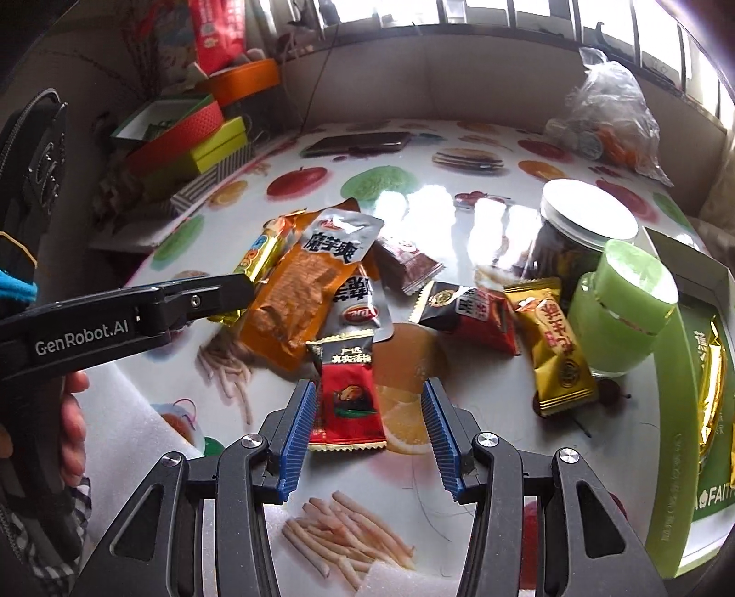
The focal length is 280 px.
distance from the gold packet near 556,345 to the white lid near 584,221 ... 7.1 cm
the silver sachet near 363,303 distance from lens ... 17.4 cm
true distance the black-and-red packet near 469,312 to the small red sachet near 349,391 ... 7.1 cm
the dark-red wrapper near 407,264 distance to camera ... 17.7 cm
